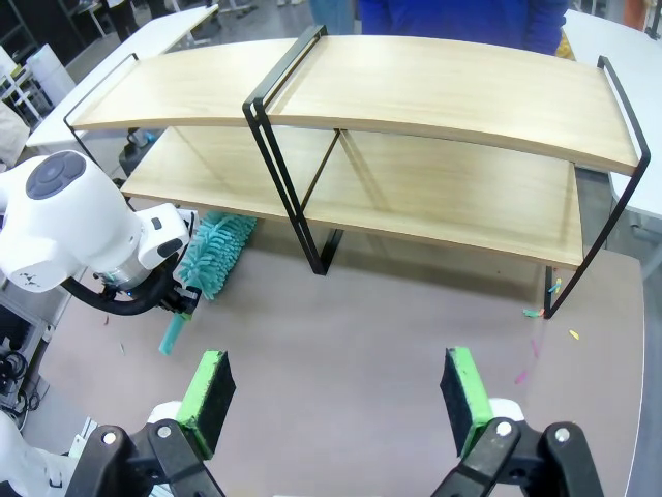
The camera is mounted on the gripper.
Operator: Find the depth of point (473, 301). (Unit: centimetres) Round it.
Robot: approx. 58 centimetres
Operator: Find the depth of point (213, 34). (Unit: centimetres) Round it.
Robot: approx. 341 centimetres
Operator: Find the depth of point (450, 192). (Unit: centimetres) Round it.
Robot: approx. 51 centimetres
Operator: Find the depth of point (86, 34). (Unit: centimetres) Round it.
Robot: approx. 423 centimetres
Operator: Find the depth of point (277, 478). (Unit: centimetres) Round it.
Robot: approx. 49 centimetres
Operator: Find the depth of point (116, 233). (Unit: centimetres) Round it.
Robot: approx. 35 centimetres
